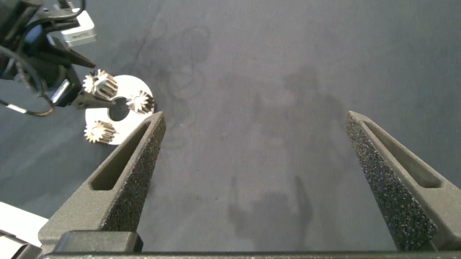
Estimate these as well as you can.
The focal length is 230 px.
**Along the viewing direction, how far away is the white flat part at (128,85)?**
17.8 inches or so.

